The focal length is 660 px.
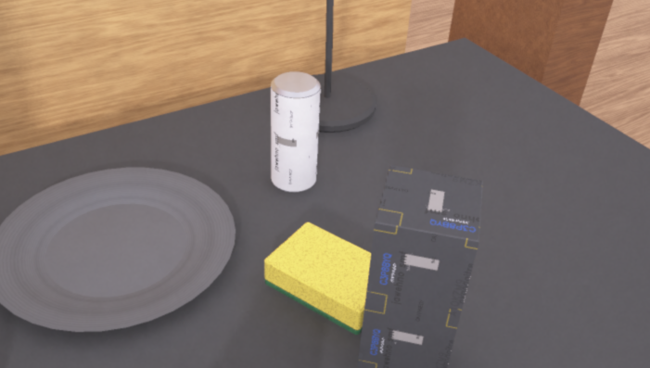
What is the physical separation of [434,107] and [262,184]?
0.299 metres

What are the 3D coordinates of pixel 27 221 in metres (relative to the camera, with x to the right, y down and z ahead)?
(-0.308, 0.038, 0.692)

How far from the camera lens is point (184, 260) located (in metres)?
0.667

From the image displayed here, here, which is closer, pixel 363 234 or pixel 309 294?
pixel 309 294

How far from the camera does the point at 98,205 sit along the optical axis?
2.388 ft

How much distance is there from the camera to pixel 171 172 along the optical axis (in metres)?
0.761

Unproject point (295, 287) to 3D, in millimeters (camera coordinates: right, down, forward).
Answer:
(-28, 98, 625)

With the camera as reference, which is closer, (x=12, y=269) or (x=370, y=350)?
(x=370, y=350)

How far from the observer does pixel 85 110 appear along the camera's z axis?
1.010 m

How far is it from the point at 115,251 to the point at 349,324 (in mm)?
252

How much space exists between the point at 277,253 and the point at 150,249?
0.138m

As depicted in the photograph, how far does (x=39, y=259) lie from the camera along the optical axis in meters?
0.660

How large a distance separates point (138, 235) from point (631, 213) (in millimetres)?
561

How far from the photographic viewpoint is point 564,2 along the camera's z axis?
1.470 m

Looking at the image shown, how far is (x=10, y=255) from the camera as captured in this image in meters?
0.653

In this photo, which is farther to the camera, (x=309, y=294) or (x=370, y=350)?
(x=309, y=294)

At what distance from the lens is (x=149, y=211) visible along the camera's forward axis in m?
0.725
